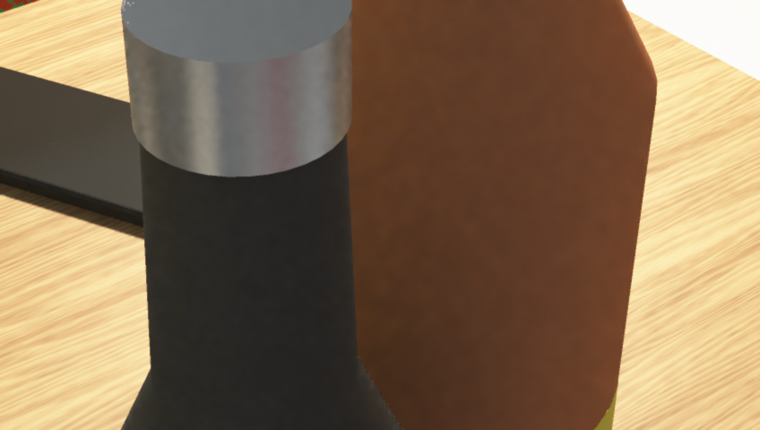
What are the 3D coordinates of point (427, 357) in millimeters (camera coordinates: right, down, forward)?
(9, 29, 311)

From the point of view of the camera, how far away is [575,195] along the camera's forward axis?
296 mm

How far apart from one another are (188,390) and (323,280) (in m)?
0.027

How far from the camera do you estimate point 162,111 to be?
19.8cm

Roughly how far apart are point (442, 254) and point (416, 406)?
0.040 metres

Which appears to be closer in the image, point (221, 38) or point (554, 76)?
point (221, 38)

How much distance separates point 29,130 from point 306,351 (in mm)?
516

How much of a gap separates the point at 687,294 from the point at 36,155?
0.292 m

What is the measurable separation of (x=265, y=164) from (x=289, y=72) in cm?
1.3

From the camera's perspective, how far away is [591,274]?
31.3cm

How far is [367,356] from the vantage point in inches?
12.38

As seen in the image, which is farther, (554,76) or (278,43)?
(554,76)

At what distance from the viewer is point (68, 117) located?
71.9cm

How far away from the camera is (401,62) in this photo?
0.285 metres

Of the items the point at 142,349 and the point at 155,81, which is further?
the point at 142,349

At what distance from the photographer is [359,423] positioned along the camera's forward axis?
0.236 m

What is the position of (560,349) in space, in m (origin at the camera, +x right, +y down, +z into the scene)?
(0.037, 0.028, 0.319)

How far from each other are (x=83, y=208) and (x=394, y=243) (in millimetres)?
400

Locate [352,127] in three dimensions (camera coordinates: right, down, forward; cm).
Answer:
(-0.5, -1.6, 28.9)

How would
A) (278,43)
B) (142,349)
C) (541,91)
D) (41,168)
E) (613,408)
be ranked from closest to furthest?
(278,43), (541,91), (613,408), (142,349), (41,168)

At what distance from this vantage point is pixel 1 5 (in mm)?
1131

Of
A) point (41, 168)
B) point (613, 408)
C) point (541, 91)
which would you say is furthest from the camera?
point (41, 168)

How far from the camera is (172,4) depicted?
0.202 m
